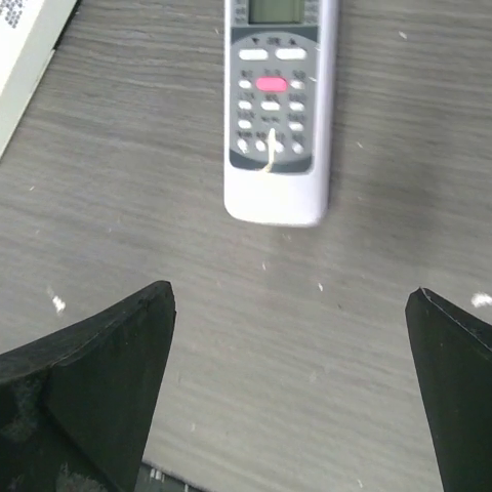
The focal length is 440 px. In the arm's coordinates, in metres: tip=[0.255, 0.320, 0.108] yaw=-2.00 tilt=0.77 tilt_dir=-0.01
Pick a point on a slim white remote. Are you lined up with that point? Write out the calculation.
Slim white remote: at (282, 31)
Going straight down, the gripper lands at: (357, 249)
Error right in the image ~ -0.034 m
Error up in the image ~ 0.105 m
Image right, in the arm's axes = (cos(yaw), sin(yaw)) = (cos(-2.00), sin(-2.00)) = (-0.416, -0.909)
Image up, in the arm's axes = (-sin(yaw), cos(yaw)) = (0.909, -0.416)
Move = error right * image right + error up * image up = -0.034 * (-0.416, -0.909) + 0.105 * (0.909, -0.416) = (0.110, -0.013) m
New position = tip + move = (0.255, 0.320) + (0.110, -0.013) = (0.365, 0.307) m
Length of the move = sqrt(0.110**2 + (-0.013)**2) = 0.111 m
Lined up (within 0.02 m)? 0.111 >= 0.02, so no
